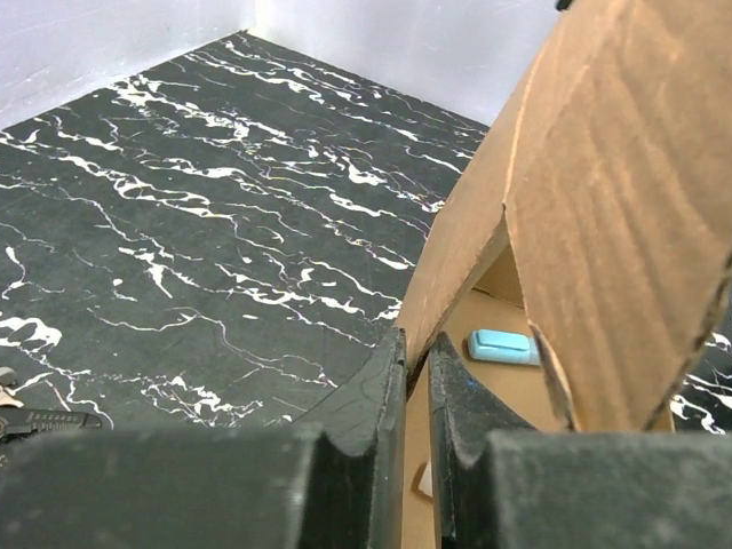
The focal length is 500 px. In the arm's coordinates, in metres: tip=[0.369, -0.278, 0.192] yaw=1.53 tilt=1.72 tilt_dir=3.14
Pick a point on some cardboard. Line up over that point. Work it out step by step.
Cardboard: pixel (665, 166)
Spot straight below the gripper: below the image
Error right in the image ≈ 0.012 m
Error up in the image ≈ -0.043 m, ignoring height (the point only appears above the landing spot because of the viewpoint)
Image right, in the arm's axes = (cos(yaw), sin(yaw)) = (cos(1.53), sin(1.53)) = (0.041, 0.999)
Image up, in the arm's axes = (-sin(yaw), cos(yaw)) = (-0.999, 0.041)
Move = error right × image right + error up × image up = 0.012 × (0.041, 0.999) + (-0.043) × (-0.999, 0.041) = (0.043, 0.010) m
Goal = tip + move = (0.369, -0.278) + (0.043, 0.010) = (0.412, -0.268) m
Distance to move = √(0.043² + 0.010²) = 0.044 m
Lined up already (within 0.02 m)? 0.044 ≥ 0.02, so no
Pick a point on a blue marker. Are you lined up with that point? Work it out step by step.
Blue marker: pixel (507, 348)
Spot straight below the gripper: below the image
Error right in the image ≈ 0.109 m
Error up in the image ≈ 0.149 m
Image right, in the arm's axes = (cos(yaw), sin(yaw)) = (cos(1.53), sin(1.53)) = (0.041, 0.999)
Image up, in the arm's axes = (-sin(yaw), cos(yaw)) = (-0.999, 0.041)
Move = error right × image right + error up × image up = 0.109 × (0.041, 0.999) + 0.149 × (-0.999, 0.041) = (-0.144, 0.115) m
Goal = tip + move = (0.369, -0.278) + (-0.144, 0.115) = (0.225, -0.163) m
Distance to move = √((-0.144)² + 0.115²) = 0.184 m
Lined up (within 0.02 m)? 0.184 ≥ 0.02, so no
